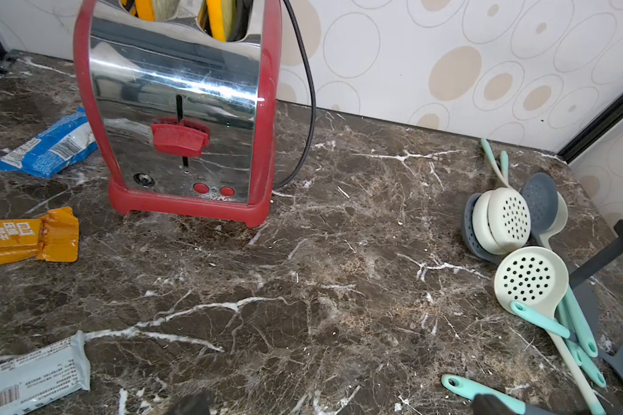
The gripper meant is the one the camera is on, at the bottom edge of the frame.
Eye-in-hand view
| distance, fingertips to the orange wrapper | 379 mm |
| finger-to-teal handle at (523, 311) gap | 420 mm |
